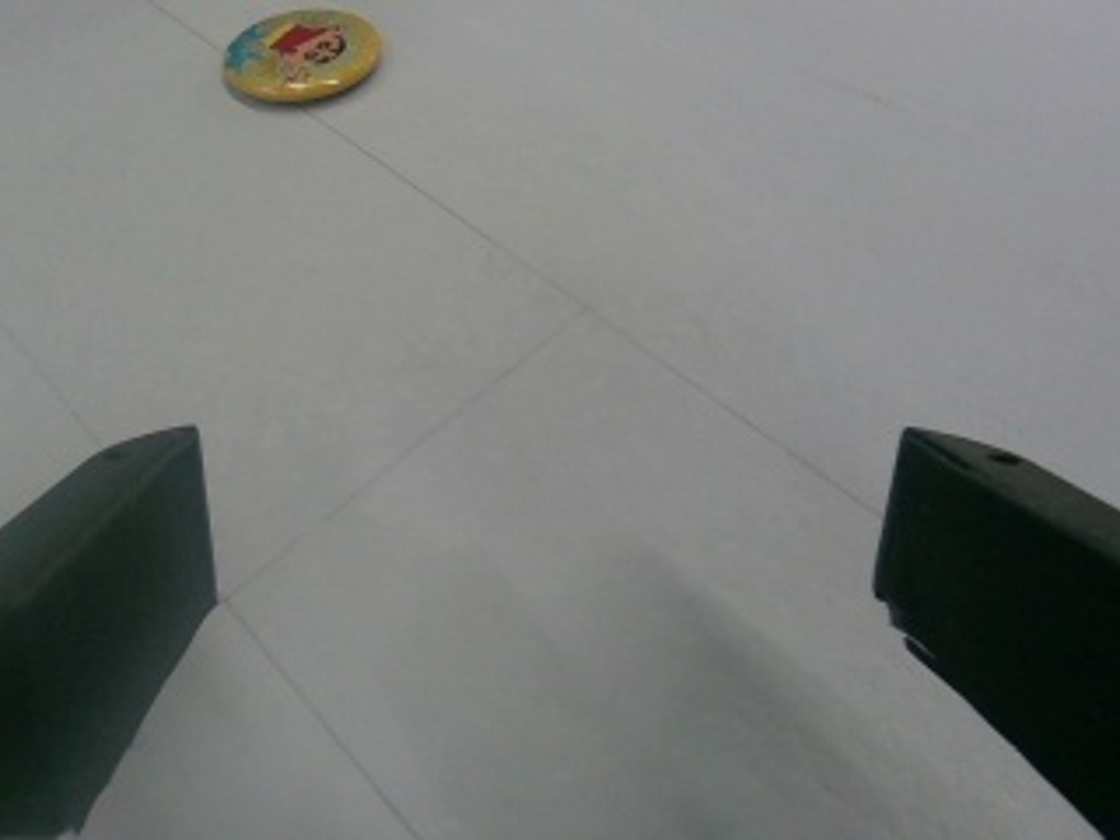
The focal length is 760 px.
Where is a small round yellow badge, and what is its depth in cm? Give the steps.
Position in the image: (299, 61)
Opposite edges: (225, 56), (379, 56)
Apparent span = 379 - 225 = 154 px
Physical span ≈ 4.3 cm
Distance from the camera = focal length · physical span / apparent span = 760 · 4.3 / 154 = 21.2 cm
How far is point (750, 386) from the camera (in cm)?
15.1
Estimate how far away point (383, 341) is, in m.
0.159
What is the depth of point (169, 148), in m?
0.195
